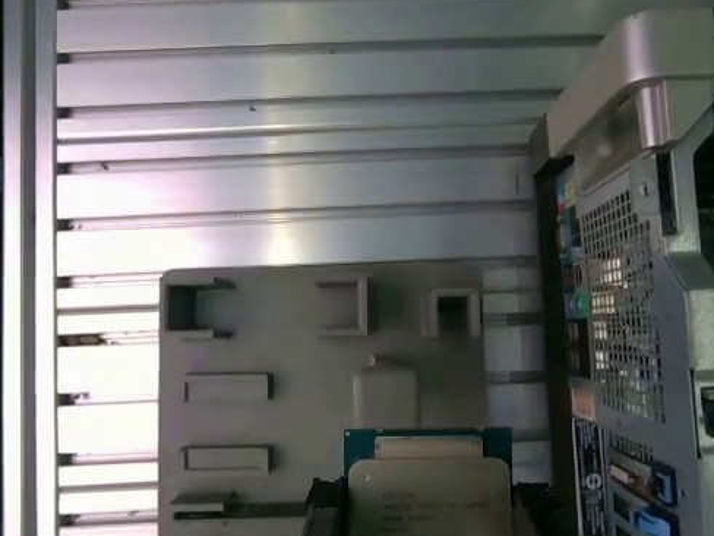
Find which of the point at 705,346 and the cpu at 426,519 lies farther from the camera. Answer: the point at 705,346
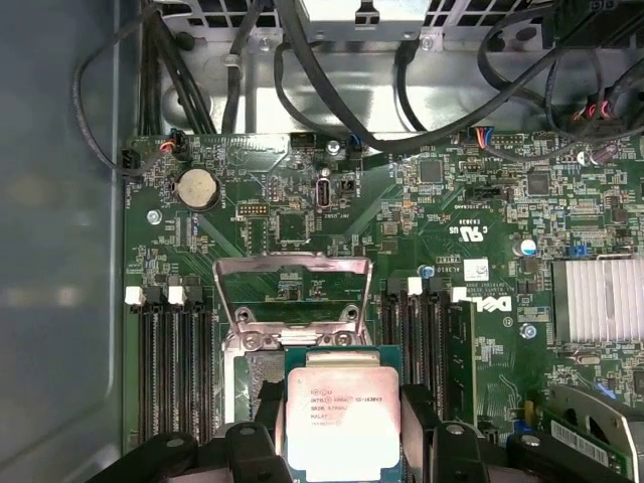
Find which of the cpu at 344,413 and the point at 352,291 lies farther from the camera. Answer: the point at 352,291
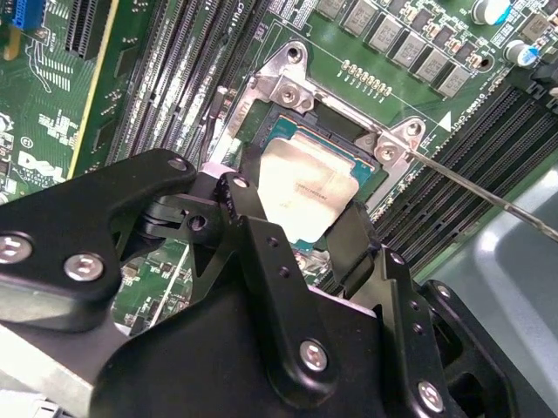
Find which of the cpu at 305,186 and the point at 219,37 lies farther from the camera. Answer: the cpu at 305,186
